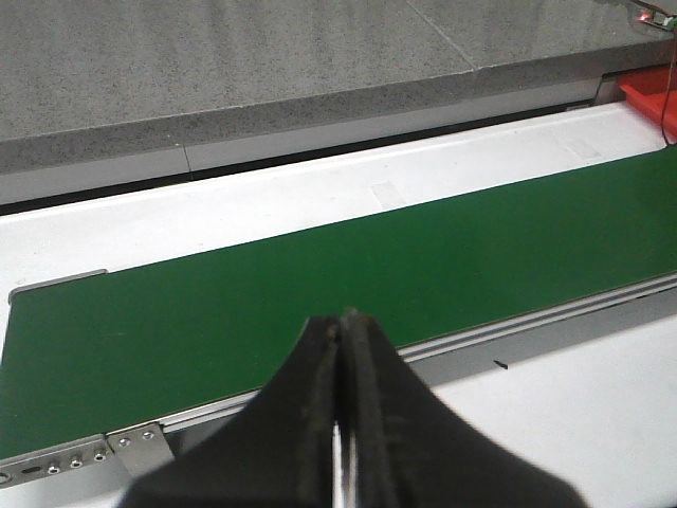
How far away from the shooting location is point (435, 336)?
397 mm

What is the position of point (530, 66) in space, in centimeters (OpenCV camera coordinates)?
(24.6, -21.1, 67.1)

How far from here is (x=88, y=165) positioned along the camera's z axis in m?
0.602

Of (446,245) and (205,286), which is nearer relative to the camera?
(205,286)

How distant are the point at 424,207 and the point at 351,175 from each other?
17.1 centimetres

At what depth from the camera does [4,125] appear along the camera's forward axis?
56.7cm

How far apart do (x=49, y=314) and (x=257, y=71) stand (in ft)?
1.243

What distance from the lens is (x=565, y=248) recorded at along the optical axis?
460mm

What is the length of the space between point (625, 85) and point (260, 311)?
63.9 centimetres

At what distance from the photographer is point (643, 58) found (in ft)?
2.367

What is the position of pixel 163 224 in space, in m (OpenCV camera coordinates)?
(-0.200, -0.006, 0.591)

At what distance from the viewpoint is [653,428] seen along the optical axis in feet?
1.355

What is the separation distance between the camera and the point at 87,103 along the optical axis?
601 millimetres

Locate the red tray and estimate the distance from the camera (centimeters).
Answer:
[651,101], 71.5 centimeters

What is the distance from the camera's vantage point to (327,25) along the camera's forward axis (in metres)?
0.754

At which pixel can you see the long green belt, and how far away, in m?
(318, 287), 0.435 m

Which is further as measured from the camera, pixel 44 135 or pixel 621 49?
pixel 621 49

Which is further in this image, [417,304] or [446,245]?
[446,245]

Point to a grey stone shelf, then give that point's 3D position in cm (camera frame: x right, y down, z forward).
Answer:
(213, 64), at (-16.2, -21.4, 67.1)

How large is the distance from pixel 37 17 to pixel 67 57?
0.173 metres
